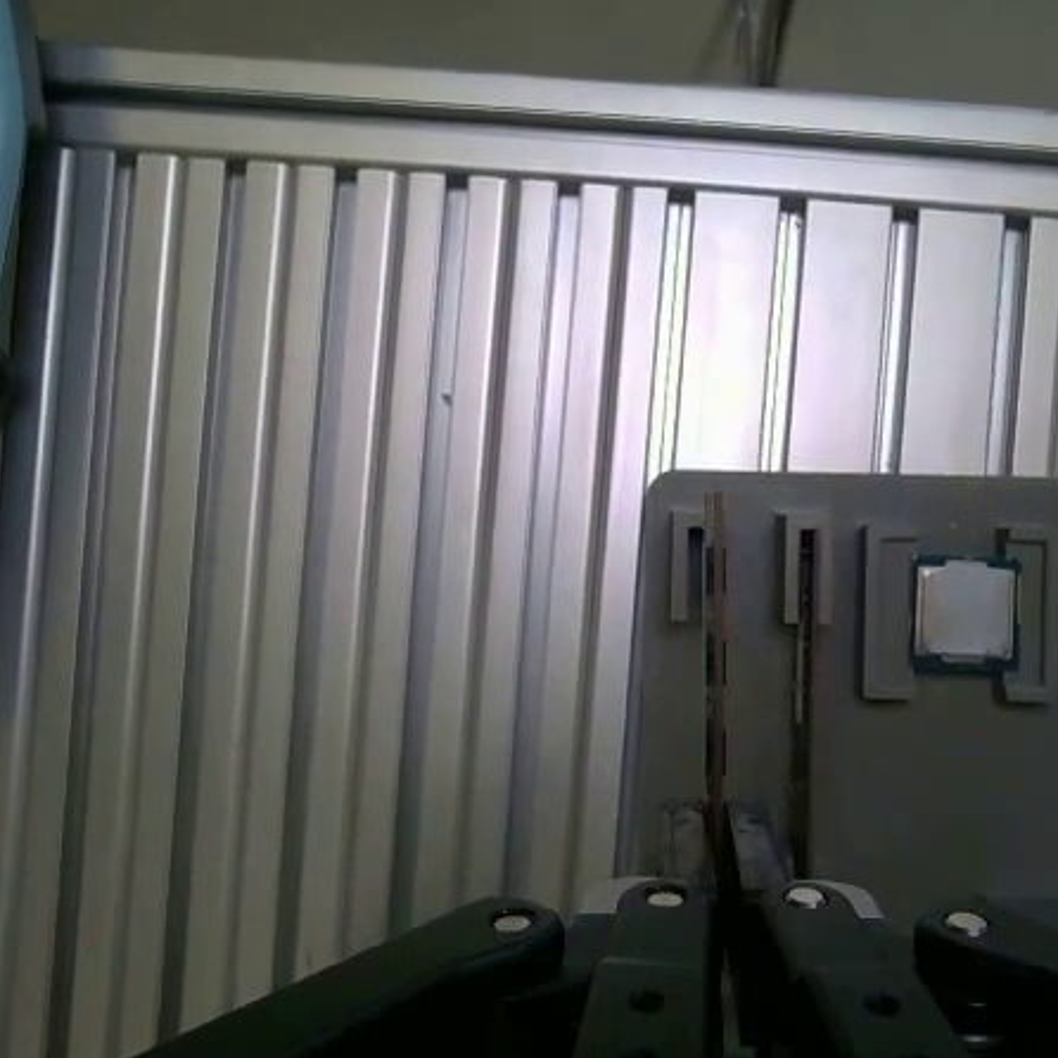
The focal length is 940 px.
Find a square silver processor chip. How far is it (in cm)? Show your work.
Pixel: (964, 598)
Endpoints: (965, 561), (965, 667)
Size in pixels = 667 - 561 = 106 px
Physical size: about 3.5 cm
Distance from the camera = focal length * physical size / size in pixels = 940 * 3.5 / 106 = 31.0 cm
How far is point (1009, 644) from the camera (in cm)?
30.6
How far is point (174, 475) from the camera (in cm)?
33.1
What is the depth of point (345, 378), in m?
0.33
